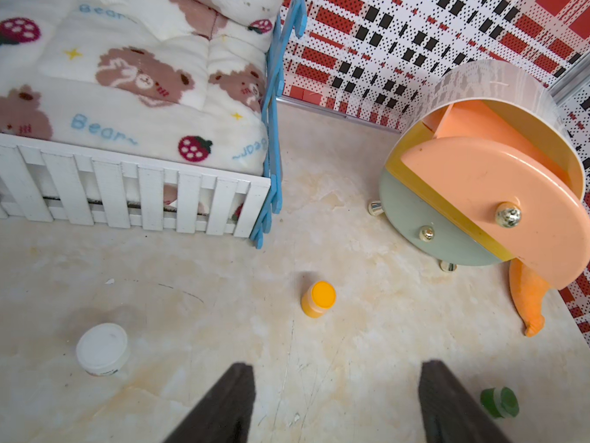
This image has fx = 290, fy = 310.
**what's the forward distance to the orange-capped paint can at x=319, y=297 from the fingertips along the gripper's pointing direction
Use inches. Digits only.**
7.8

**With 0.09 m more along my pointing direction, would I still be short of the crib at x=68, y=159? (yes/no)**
yes

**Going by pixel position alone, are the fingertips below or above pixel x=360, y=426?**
above

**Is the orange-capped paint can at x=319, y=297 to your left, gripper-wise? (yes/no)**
yes

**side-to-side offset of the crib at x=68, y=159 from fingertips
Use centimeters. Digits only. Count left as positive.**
+20.9

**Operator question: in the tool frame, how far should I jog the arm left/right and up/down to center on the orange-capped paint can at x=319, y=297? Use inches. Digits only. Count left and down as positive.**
[+0.7, +5.7]

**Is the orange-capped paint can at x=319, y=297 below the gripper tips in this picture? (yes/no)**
no

